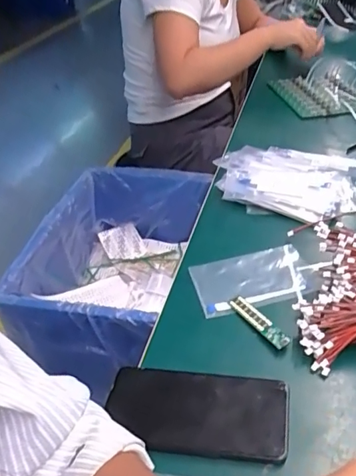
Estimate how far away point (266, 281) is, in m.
0.520
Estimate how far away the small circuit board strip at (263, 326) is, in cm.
47.0
